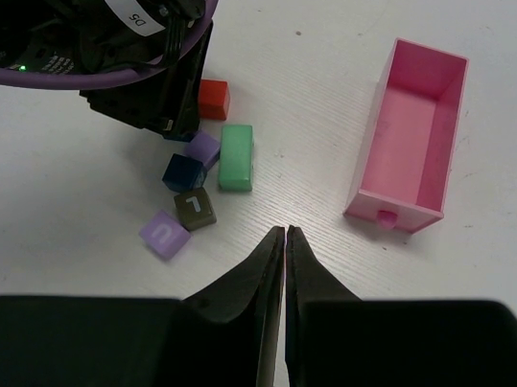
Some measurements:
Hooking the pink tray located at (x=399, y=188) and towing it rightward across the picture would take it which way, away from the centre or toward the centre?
away from the centre

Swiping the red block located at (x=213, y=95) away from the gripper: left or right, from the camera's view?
left

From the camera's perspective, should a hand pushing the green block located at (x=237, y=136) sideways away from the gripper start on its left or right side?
right

